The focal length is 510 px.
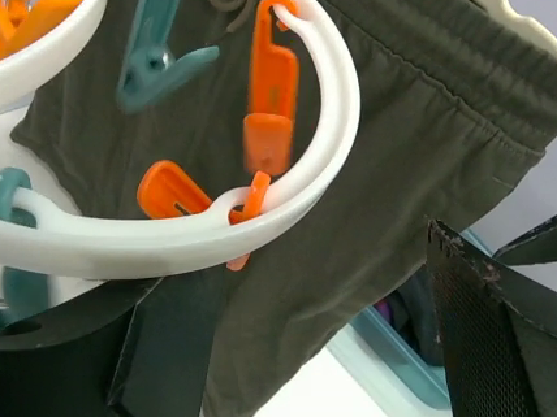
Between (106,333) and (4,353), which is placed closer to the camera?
(4,353)

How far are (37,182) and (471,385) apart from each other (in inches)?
24.02

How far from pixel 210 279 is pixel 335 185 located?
0.202m

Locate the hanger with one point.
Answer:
(91, 243)

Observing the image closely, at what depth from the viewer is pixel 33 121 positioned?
0.563 meters

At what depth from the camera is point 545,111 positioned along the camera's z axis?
0.234 meters

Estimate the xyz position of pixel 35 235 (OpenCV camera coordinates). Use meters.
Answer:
(-0.051, 0.006, 0.111)

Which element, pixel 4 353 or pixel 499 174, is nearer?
pixel 4 353

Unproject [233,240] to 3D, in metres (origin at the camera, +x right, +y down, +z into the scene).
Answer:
(-0.011, 0.008, 0.126)

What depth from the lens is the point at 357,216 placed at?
323 mm

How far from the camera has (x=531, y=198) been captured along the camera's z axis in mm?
765

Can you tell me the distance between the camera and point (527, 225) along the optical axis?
79.1 centimetres

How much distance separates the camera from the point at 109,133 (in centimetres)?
49.1

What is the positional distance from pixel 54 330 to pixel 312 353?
15.53 inches

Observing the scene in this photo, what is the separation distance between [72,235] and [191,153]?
0.301m

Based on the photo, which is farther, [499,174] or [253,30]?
[253,30]

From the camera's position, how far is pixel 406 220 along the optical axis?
301 mm

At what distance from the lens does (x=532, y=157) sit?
252 mm
